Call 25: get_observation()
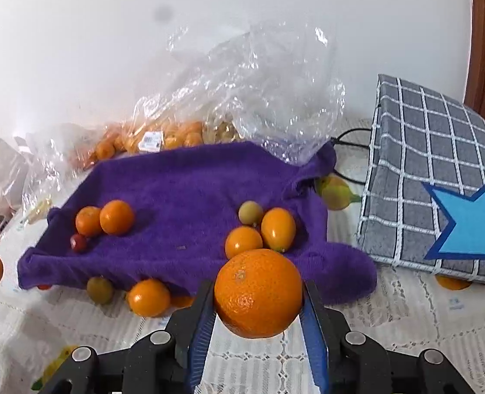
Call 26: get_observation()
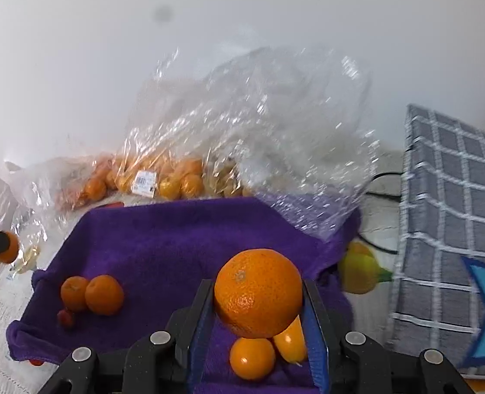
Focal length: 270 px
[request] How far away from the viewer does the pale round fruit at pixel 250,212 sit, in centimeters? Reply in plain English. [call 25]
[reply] The pale round fruit at pixel 250,212 has a depth from the camera of 26.0 centimeters.
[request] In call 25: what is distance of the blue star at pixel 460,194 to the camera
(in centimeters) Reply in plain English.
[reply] Seen from the camera, the blue star at pixel 460,194 lies at a depth of 22.4 centimeters.
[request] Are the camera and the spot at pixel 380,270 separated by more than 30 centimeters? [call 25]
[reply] Nope.
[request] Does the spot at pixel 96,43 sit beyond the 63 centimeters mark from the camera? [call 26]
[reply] Nope.
